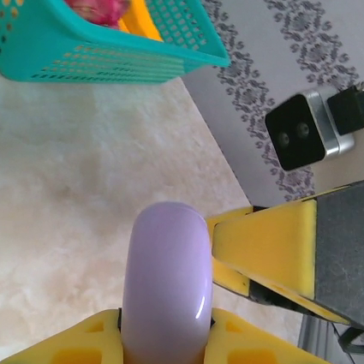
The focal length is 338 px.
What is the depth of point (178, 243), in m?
0.074
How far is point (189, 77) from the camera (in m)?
0.678
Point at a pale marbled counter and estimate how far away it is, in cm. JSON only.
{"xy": [4, 197], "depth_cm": 24.4}
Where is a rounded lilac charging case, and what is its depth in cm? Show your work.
Location: (166, 300)
Edges: (124, 294), (212, 303)
Apparent span = sqrt((212 - 124)^2 + (303 - 294)^2) = 88 px
Physical span ≈ 1.9 cm
Depth = focal length * physical span / apparent span = 338 * 1.9 / 88 = 7.3 cm
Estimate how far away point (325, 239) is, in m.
0.121
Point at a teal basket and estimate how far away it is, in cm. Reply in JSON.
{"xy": [90, 60], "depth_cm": 29.6}
